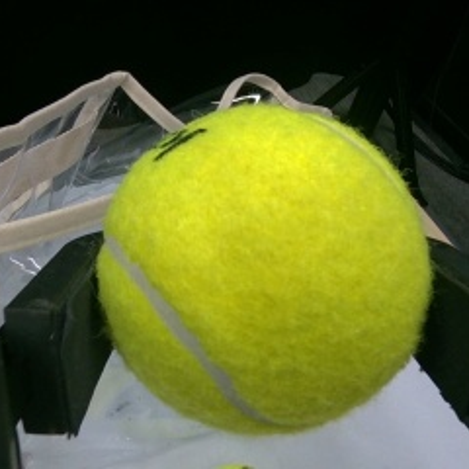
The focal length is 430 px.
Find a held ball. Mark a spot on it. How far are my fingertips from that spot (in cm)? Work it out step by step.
Where the fingertips would meet: pixel (251, 258), depth ≈ 11.2 cm
Held ball: pixel (264, 268), depth ≈ 6.5 cm
Ahead = object depth - fingertip depth = 6.5 - 11.2 = -4.7 cm
Right of the fingertips ≈ -0.2 cm
Down from the fingertips ≈ -0.1 cm
Straight-line distance = √(ahead² + right² + down²) = √((-4.7)² + (-0.2)² + (-0.1)²) = 4.7 cm
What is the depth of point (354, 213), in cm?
6.8
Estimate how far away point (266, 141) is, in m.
0.071
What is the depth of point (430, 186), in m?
1.459
